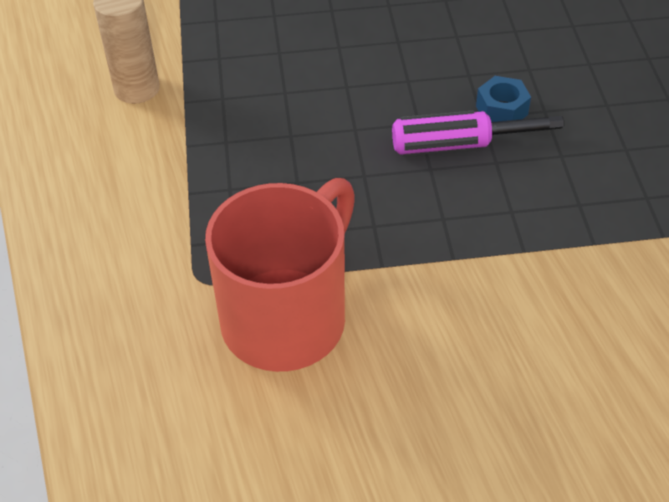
the mug near (281, 253)–the cylinder near (128, 48) distance ... 193 mm
the screwdriver near (458, 131)–the spot at pixel (264, 269) distance ... 164 mm
the spot at pixel (339, 202)–the nut near (503, 93) distance ... 182 mm
the spot at pixel (85, 176)–the spot at pixel (263, 280) distance ... 155 mm
the spot at pixel (455, 119)–the spot at pixel (269, 300) distance ... 220 mm
viewer distance to the nut near (503, 93) ... 737 mm
camera range to the screwdriver near (458, 131) ... 694 mm
